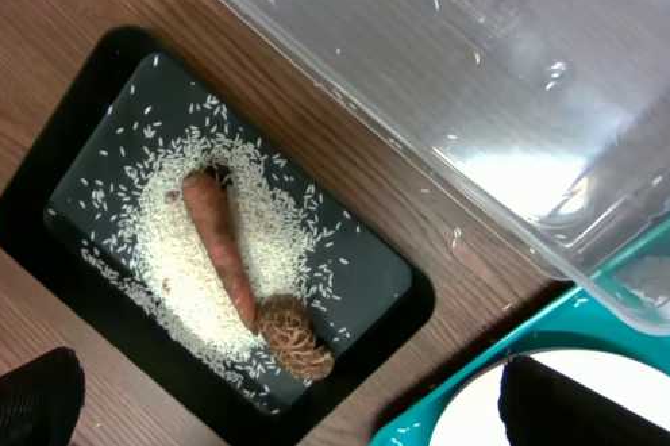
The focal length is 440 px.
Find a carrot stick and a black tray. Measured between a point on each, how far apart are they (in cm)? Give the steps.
Carrot stick: pixel (205, 203), depth ≈ 29.7 cm
Black tray: pixel (43, 227), depth ≈ 34.6 cm
Offset across the image ≈ 14.0 cm
Depth offset = 34.6 - 29.7 = 4.9 cm
Total distance = √(offset across the image² + depth offset²) = √(14.0² + 4.9²) = 14.8 cm
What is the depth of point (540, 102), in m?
0.27
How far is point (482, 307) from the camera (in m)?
0.31
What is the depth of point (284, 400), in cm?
34.3
